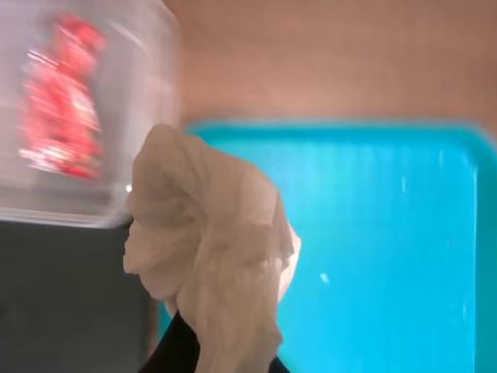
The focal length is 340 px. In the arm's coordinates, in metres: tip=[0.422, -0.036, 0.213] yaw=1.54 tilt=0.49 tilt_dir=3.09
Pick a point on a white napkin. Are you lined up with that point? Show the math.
White napkin: pixel (220, 288)
Where the gripper would land: (209, 231)
Offset right in the image ≈ 0.002 m
Offset up in the image ≈ 0.011 m (measured in the arm's xy plane; from this camera angle, the point appears below the landing spot)
Image right, in the arm's axes = (cos(yaw), sin(yaw)) = (cos(1.54), sin(1.54)) = (0.031, 1.000)
Image up, in the arm's axes = (-sin(yaw), cos(yaw)) = (-1.000, 0.031)
Move = offset right × image right + offset up × image up = 0.002 × (0.031, 1.000) + 0.011 × (-1.000, 0.031) = (-0.011, 0.002) m
Goal = tip + move = (0.422, -0.036) + (-0.011, 0.002) = (0.411, -0.034) m
Length of the move = √((-0.011)² + 0.002²) = 0.011 m
Lined up (within 0.02 m)? 0.011 < 0.02, so yes
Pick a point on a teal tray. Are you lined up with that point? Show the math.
Teal tray: pixel (392, 185)
Where the gripper would land: (209, 231)
Offset right in the image ≈ 0.170 m
Offset up in the image ≈ 0.044 m
Image right, in the arm's axes = (cos(yaw), sin(yaw)) = (cos(1.54), sin(1.54)) = (0.031, 1.000)
Image up, in the arm's axes = (-sin(yaw), cos(yaw)) = (-1.000, 0.031)
Move = offset right × image right + offset up × image up = 0.170 × (0.031, 1.000) + 0.044 × (-1.000, 0.031) = (-0.039, 0.171) m
Goal = tip + move = (0.422, -0.036) + (-0.039, 0.171) = (0.383, 0.135) m
Length of the move = √((-0.039)² + 0.171²) = 0.175 m
Lined up (within 0.02 m)? 0.175 ≥ 0.02, so no
